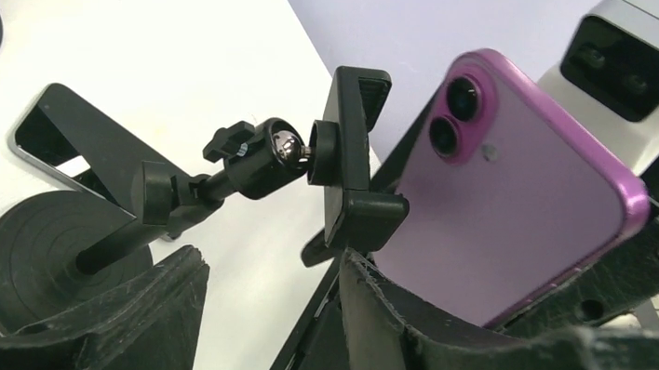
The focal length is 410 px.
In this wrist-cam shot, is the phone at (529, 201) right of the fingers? Yes.
